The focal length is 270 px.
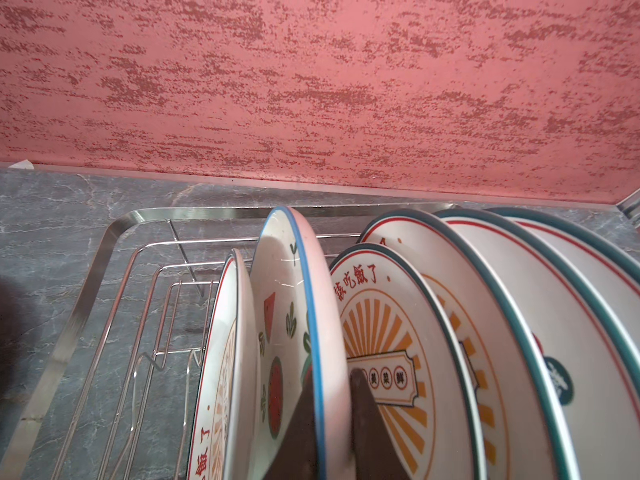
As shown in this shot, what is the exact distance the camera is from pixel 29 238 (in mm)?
330

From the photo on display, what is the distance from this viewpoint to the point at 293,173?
415 mm

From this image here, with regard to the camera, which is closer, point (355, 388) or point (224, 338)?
point (355, 388)

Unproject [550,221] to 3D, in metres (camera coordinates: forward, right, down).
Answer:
(0.133, 0.118, -0.009)

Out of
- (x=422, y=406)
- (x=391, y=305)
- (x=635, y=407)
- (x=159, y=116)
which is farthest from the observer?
(x=159, y=116)

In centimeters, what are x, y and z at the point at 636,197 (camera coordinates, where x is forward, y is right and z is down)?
(43.1, 53.8, -6.8)

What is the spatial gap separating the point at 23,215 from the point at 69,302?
0.146 meters

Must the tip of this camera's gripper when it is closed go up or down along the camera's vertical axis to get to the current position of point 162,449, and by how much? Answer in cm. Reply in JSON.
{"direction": "down", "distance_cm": 11.3}

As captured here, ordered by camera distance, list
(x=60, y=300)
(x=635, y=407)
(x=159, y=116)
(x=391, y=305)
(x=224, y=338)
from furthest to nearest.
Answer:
(x=159, y=116), (x=60, y=300), (x=224, y=338), (x=391, y=305), (x=635, y=407)

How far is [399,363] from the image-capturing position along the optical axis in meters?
0.148

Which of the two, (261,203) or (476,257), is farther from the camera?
(261,203)

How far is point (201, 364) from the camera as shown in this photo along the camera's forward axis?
0.864 feet

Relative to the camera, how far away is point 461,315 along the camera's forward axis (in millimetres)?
111

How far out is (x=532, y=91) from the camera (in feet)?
0.986

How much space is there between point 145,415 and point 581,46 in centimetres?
53.7

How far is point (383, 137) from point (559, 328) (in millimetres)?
301

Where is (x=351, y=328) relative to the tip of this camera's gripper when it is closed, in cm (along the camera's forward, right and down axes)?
(10.3, 2.0, 1.2)

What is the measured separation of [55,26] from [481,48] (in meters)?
0.426

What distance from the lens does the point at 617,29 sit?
25.1 centimetres

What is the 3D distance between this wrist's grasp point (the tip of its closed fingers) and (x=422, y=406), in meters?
0.062

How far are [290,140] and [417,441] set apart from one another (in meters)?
0.334

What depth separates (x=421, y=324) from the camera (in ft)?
0.428

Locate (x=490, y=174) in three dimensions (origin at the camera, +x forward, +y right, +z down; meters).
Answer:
(0.405, 0.266, -0.095)

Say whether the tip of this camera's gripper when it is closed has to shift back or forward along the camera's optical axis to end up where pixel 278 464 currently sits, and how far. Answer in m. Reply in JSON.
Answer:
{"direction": "back", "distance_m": 0.034}

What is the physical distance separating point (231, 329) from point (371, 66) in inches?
11.01

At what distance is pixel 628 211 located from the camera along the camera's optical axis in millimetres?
444
